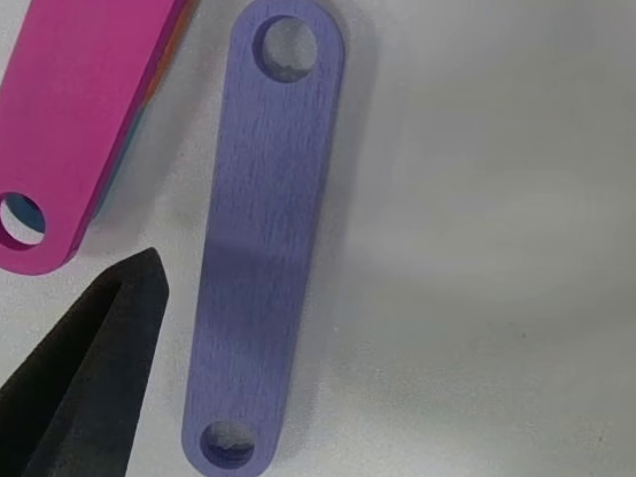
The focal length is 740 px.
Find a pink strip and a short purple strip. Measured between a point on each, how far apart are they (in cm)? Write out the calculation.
Pink strip: pixel (85, 84), depth ≈ 11.8 cm
Short purple strip: pixel (263, 245), depth ≈ 12.9 cm
Offset in the image plane ≈ 3.6 cm
Depth offset = 12.9 - 11.8 = 1.1 cm
Straight-line distance = sqrt(offset in the image plane^2 + depth offset^2) = sqrt(3.6^2 + 1.1^2) = 3.8 cm
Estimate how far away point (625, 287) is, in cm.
13.3
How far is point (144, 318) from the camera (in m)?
0.111
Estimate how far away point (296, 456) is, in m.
0.146
